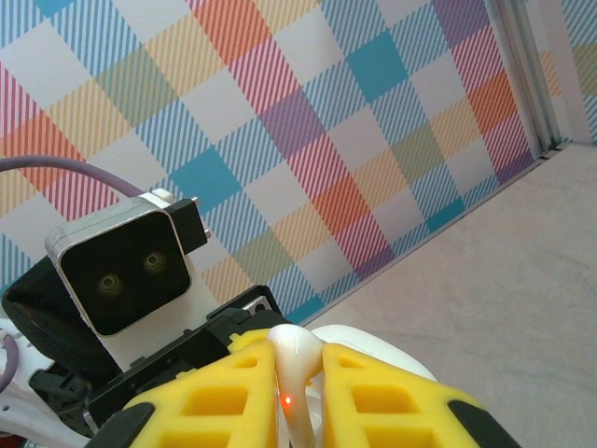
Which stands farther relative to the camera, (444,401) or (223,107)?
(223,107)

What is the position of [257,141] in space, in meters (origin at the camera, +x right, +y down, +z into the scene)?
(-0.060, -0.140, 0.612)

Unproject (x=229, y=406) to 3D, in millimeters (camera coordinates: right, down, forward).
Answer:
(-13, 35, 71)

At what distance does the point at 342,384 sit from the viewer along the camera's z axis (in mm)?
68

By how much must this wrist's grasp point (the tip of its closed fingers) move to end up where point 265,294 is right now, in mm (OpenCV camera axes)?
(-17, 1, 100)

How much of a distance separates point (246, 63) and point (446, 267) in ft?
1.472

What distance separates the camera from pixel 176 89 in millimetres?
562

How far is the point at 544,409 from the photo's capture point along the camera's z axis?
1.149ft

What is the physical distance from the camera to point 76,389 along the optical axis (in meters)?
0.241

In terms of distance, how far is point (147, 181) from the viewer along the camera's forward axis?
593mm

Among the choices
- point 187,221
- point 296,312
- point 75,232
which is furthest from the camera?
point 296,312

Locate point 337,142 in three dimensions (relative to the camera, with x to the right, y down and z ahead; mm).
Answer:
(76, -146, 644)

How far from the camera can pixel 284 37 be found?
0.573m

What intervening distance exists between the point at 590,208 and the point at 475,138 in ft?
0.818

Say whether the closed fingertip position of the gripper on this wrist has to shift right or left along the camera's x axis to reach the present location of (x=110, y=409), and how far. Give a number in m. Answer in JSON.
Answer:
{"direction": "left", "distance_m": 0.071}

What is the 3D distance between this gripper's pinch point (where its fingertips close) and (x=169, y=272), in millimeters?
77

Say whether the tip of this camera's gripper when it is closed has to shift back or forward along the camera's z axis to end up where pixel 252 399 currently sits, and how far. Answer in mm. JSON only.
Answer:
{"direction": "back", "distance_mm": 28}

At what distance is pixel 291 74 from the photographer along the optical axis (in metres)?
0.592

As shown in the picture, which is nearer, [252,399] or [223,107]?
[252,399]

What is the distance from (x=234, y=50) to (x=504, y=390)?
0.573 metres

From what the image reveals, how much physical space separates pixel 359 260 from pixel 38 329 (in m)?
0.595

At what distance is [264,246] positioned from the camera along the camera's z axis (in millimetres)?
672

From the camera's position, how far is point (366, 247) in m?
0.723

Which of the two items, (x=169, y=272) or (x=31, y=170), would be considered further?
(x=31, y=170)

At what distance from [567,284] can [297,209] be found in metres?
0.408

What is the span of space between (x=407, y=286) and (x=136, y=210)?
0.525m

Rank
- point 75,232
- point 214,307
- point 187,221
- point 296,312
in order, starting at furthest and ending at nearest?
point 296,312, point 214,307, point 187,221, point 75,232
